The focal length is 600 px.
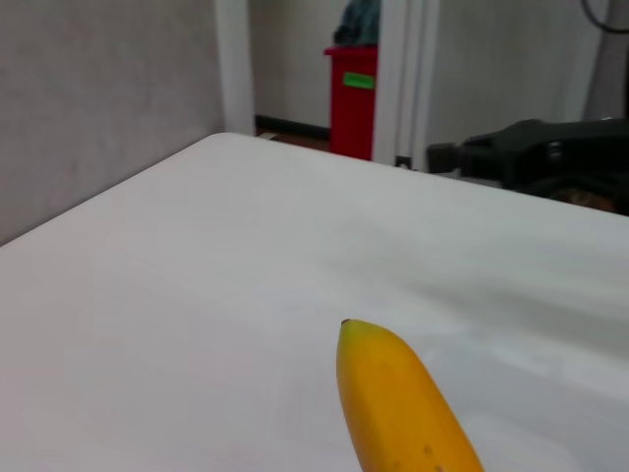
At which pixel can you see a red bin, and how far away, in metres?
[353, 98], 1.959 metres

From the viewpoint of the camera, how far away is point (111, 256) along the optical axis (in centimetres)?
59.5

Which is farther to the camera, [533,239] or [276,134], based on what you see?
[276,134]

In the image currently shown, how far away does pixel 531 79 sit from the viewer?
1.859m

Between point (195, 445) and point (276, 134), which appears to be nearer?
point (195, 445)

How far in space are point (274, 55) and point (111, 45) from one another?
2202 millimetres

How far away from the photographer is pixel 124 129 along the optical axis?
0.708 metres

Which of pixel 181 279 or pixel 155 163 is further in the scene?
pixel 155 163

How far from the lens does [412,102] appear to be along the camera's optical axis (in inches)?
67.30

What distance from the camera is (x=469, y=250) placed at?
0.595 metres

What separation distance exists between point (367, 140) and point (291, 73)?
36.13 inches

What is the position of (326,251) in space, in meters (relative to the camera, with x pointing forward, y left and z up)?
(0.598, -0.019, -0.013)

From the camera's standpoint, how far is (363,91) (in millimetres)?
1920

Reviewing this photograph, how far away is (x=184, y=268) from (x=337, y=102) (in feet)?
5.015

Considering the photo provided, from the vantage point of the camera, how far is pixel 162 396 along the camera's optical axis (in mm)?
429

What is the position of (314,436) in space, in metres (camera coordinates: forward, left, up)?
(0.395, -0.005, -0.130)

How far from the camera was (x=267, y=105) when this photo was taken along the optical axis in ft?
9.632

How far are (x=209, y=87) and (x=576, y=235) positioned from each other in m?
0.514
